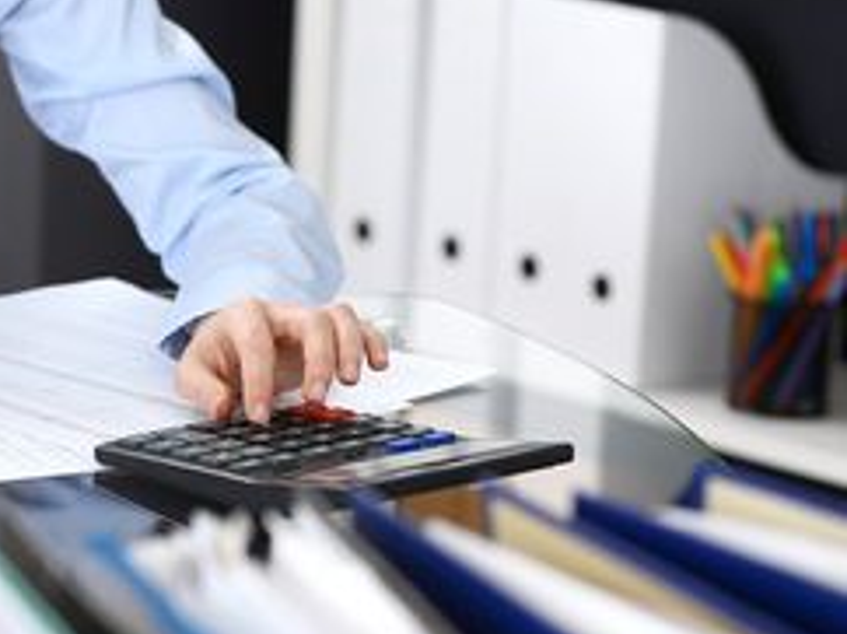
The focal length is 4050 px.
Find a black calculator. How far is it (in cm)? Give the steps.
Location: (320, 457)
Edges: (99, 460), (572, 453)
Span in the image = √((572 − 99)² + (460 − 453)²) = 473 px
True span ≈ 18.0 cm
Distance = focal length × true span / span in the image = 4050 × 18.0 / 473 = 154.1 cm
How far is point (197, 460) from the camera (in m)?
1.53
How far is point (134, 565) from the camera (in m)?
1.19
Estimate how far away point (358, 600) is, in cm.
114.7
